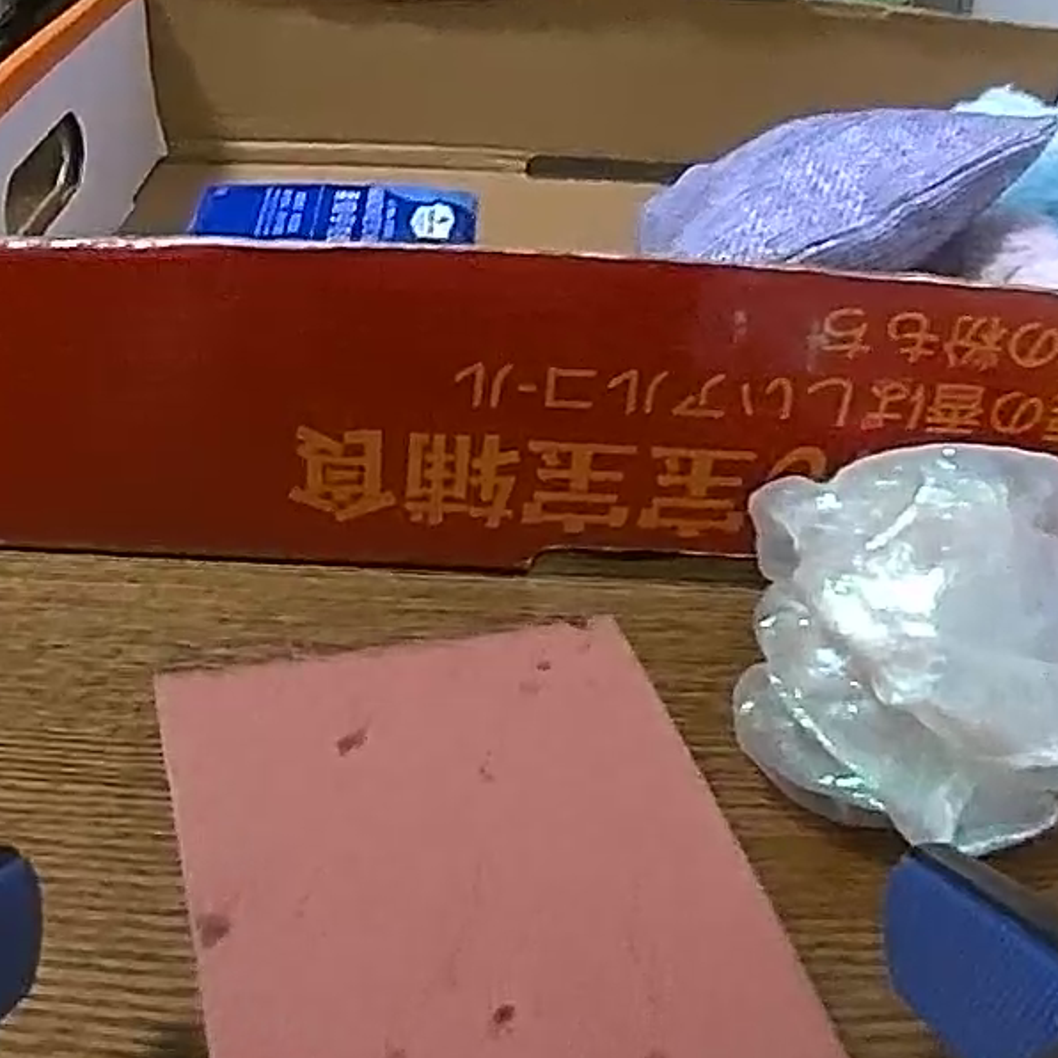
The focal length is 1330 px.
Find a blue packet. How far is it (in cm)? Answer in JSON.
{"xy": [334, 208], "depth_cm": 33.8}
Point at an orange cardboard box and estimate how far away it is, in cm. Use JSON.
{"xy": [476, 426], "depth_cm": 23.8}
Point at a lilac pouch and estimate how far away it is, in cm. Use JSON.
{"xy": [849, 178], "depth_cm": 26.6}
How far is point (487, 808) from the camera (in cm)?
16.8
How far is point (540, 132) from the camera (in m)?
0.432
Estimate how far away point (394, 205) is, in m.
0.340
